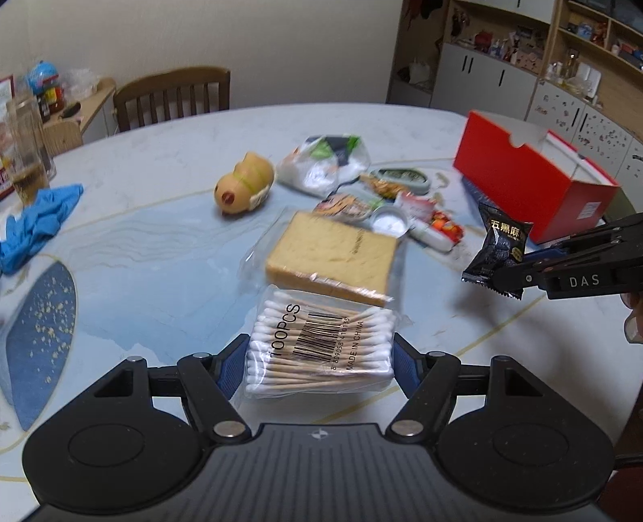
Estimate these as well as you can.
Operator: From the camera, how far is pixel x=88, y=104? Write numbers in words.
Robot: sixty-two centimetres
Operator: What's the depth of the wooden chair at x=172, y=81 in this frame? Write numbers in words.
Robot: eighty-seven centimetres
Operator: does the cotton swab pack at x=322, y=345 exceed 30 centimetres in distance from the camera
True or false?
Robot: false
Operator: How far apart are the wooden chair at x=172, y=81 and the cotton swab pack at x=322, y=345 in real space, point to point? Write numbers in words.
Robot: one hundred sixteen centimetres
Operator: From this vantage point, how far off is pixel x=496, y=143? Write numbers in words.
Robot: thirty-six centimetres
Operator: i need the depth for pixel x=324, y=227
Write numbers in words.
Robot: twenty-eight centimetres
